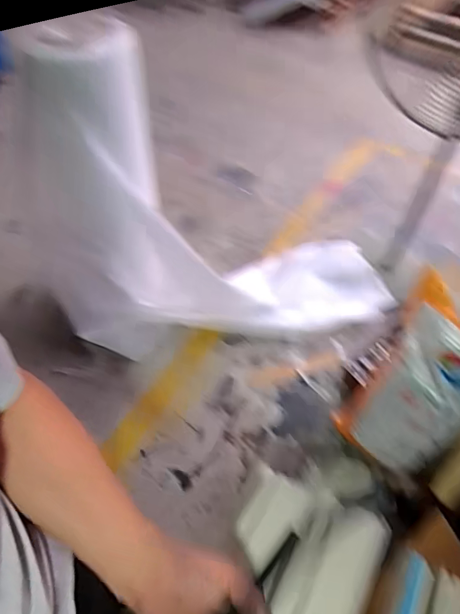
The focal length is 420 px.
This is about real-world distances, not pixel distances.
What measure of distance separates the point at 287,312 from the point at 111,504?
141.9cm

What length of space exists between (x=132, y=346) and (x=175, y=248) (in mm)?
541

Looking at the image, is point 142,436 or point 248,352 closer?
point 142,436

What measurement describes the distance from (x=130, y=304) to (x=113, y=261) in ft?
0.922

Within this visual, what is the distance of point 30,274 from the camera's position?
6.282ft

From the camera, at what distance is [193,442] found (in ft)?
4.933

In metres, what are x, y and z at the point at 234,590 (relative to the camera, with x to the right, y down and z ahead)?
(0.004, 0.256, 0.377)

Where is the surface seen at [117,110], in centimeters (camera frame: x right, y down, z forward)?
(-31.9, -55.6, 117.9)

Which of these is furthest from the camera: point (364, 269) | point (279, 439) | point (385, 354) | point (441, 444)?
point (364, 269)

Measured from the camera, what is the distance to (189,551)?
39.4cm

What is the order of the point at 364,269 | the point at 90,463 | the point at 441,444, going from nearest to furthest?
the point at 90,463, the point at 441,444, the point at 364,269

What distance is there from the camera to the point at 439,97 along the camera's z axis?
1350mm

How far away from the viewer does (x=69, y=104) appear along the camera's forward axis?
3.774ft

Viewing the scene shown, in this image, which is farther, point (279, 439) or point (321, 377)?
point (321, 377)

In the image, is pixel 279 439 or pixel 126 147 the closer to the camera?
pixel 126 147

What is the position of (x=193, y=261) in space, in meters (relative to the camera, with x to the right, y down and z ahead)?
(-0.122, -0.153, 1.416)

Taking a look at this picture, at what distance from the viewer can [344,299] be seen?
6.186ft

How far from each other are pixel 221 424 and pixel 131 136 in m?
1.024

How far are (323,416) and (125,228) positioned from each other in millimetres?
961

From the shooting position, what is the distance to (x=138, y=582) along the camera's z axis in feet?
1.256

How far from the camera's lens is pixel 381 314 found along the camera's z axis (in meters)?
1.871

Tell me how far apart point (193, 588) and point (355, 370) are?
137.8 centimetres

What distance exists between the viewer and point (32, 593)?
364mm
